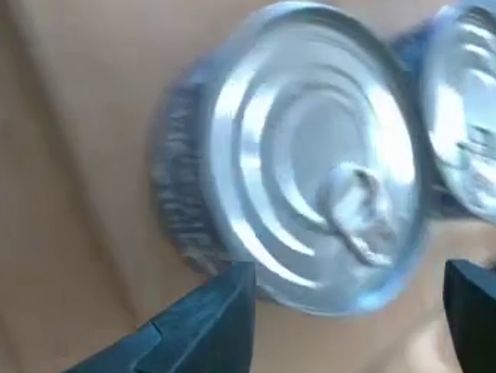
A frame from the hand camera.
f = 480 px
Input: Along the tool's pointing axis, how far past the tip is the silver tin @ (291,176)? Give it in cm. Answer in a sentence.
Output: The silver tin @ (291,176) lies ahead of the gripper tips, along the gripper axis, by 2.4 cm.
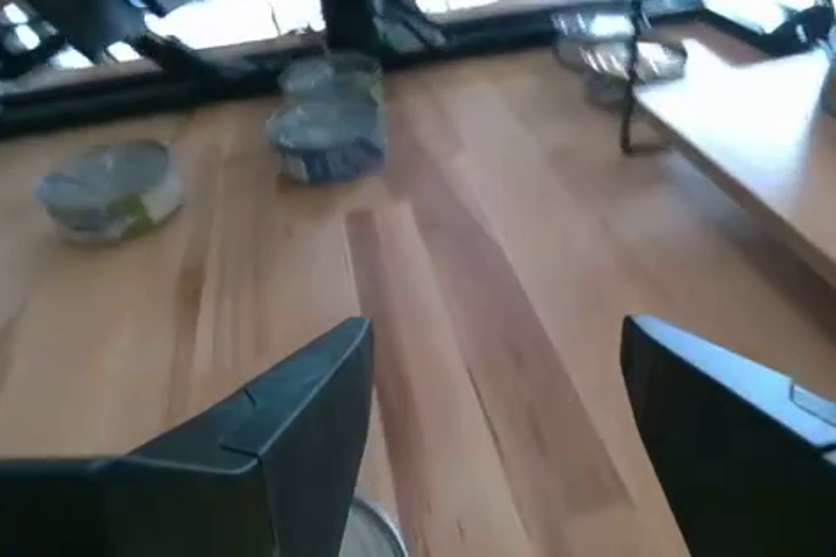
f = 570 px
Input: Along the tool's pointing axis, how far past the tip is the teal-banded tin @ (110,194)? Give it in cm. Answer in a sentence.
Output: The teal-banded tin @ (110,194) lies ahead of the gripper tips, along the gripper axis, by 25.2 cm.
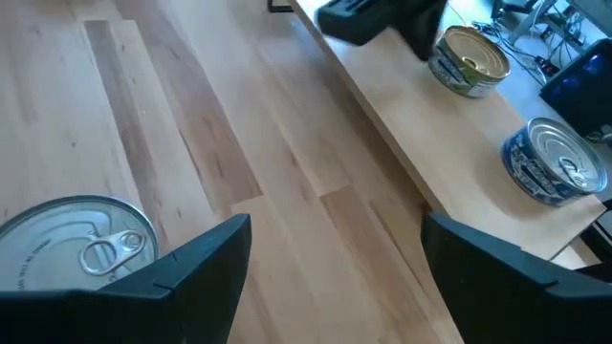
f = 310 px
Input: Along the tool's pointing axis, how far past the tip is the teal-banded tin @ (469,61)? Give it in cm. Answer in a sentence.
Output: The teal-banded tin @ (469,61) lies ahead of the gripper tips, along the gripper axis, by 25.6 cm.
